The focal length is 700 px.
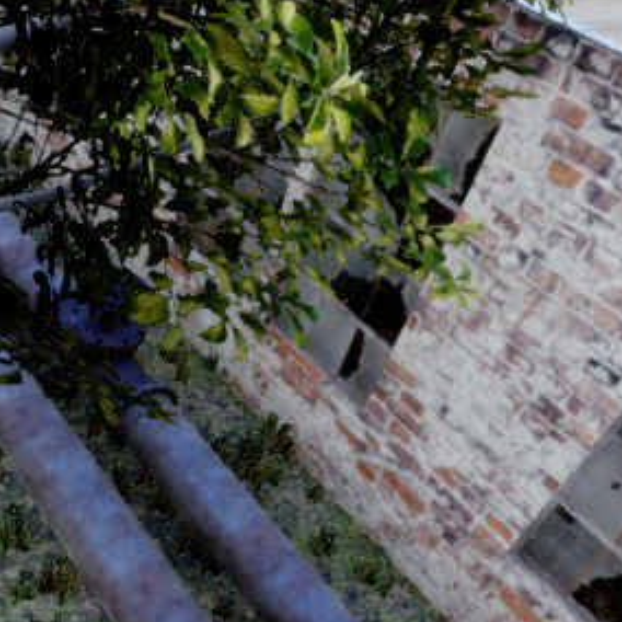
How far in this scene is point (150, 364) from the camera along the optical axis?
28.9 ft

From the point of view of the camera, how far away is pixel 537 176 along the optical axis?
5670 mm

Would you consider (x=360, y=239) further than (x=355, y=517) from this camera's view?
No

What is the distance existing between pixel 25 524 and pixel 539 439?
4730mm

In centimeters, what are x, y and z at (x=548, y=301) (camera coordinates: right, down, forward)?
(186, -2, 570)

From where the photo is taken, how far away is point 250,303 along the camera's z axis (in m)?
8.60

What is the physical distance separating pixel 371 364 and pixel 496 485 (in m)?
4.13

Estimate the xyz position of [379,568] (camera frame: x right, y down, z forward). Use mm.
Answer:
(700, 2645, 6825)

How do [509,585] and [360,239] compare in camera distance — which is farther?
[509,585]

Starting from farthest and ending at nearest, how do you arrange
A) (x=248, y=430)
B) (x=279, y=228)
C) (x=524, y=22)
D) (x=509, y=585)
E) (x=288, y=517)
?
(x=248, y=430) → (x=288, y=517) → (x=509, y=585) → (x=524, y=22) → (x=279, y=228)

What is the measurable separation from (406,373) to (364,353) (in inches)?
141

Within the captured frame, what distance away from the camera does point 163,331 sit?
949cm

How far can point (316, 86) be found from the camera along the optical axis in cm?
235

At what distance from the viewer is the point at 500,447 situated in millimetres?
6170

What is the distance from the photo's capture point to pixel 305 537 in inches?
283

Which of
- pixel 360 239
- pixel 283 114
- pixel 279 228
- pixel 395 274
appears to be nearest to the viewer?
pixel 283 114

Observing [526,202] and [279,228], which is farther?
[526,202]

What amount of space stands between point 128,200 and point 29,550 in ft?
13.2

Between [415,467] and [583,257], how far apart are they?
261 centimetres

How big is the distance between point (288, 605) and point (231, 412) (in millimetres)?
3733

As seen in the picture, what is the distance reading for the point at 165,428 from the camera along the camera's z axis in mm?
6112

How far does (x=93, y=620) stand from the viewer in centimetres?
564

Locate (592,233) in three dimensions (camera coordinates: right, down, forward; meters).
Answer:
(2.04, -0.51, 5.41)
